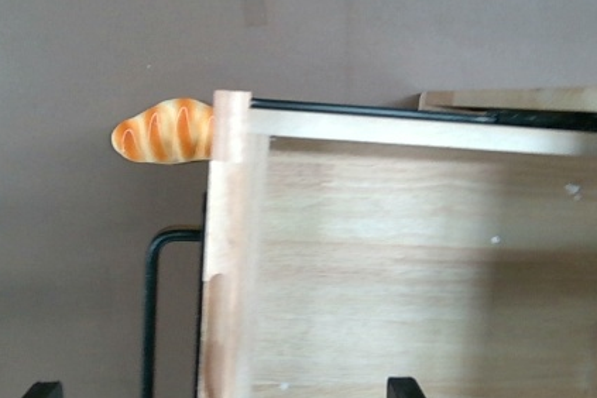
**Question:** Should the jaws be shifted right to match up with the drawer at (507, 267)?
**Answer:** yes

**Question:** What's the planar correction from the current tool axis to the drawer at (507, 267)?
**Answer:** 0.186 meters right and 0.041 meters down

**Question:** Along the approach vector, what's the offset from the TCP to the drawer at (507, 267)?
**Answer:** about 0.217 meters

